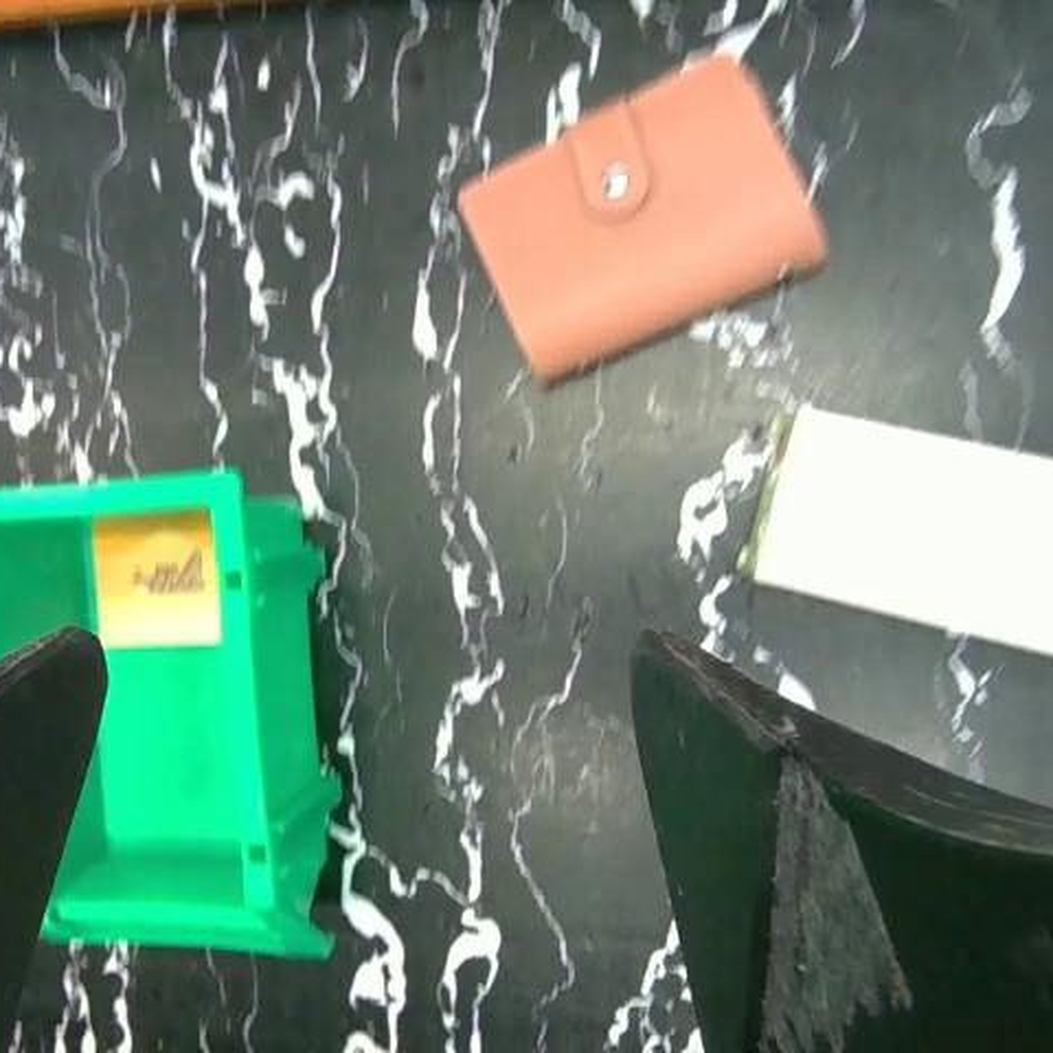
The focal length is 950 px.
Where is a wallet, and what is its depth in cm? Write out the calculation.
Pixel: (643, 220)
Endpoints: (493, 282), (786, 152)
Size in the image = √((786 - 493)² + (282 - 152)²) = 321 px
True size ≈ 10.4 cm
Depth = focal length · true size / size in the image = 950 · 10.4 / 321 = 30.8 cm
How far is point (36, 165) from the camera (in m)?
0.406
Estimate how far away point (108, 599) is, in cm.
40.1
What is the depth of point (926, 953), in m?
0.066
